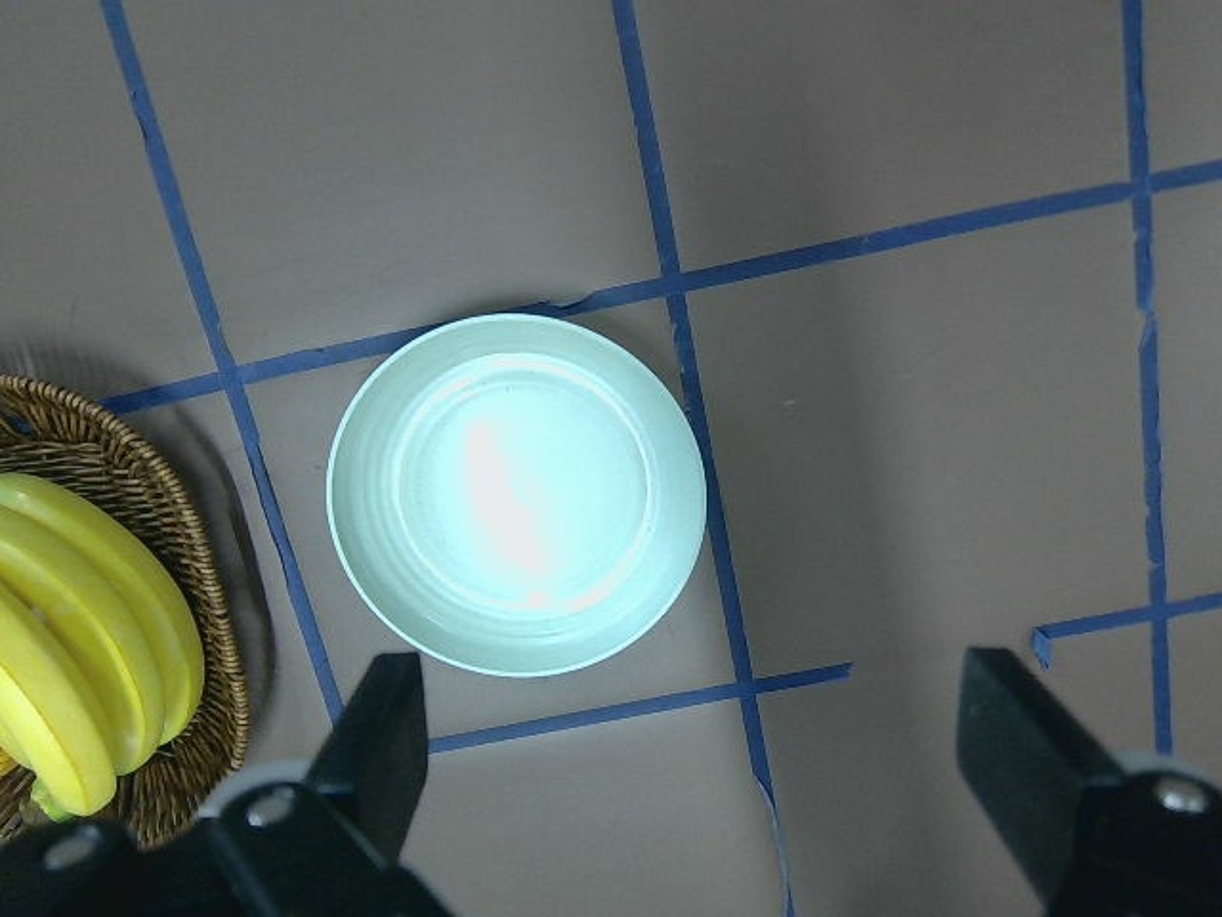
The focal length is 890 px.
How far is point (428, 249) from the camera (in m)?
0.453
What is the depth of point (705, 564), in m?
0.499
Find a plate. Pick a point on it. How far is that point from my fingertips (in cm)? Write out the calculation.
Where the fingertips would meet: pixel (690, 672), depth ≈ 15.9 cm
Plate: pixel (516, 472), depth ≈ 47.9 cm
Ahead = object depth - fingertip depth = 47.9 - 15.9 = 32.0 cm
Right of the fingertips ≈ -7.0 cm
Down from the fingertips ≈ -3.0 cm
Total distance = √(ahead² + right² + down²) = √(32.0² + (-7.0)² + (-3.0)²) = 32.9 cm
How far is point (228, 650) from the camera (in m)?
0.472
